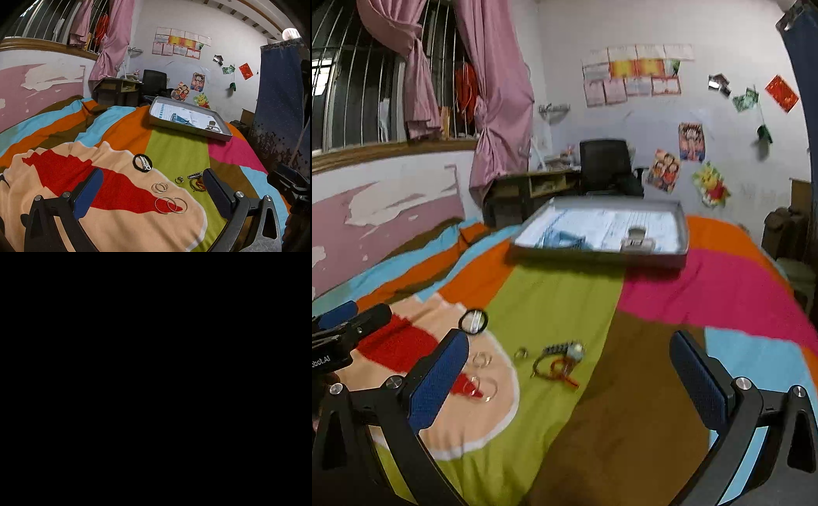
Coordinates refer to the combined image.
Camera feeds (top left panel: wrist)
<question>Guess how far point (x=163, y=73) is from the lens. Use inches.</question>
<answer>81 inches</answer>
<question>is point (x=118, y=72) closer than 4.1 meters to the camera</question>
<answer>Yep</answer>
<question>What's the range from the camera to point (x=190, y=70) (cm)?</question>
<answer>202 centimeters</answer>
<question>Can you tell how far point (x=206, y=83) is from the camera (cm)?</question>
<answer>205 centimeters</answer>
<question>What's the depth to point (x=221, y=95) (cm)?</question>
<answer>208 centimeters</answer>
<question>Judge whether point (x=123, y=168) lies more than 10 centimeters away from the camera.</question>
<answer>Yep</answer>
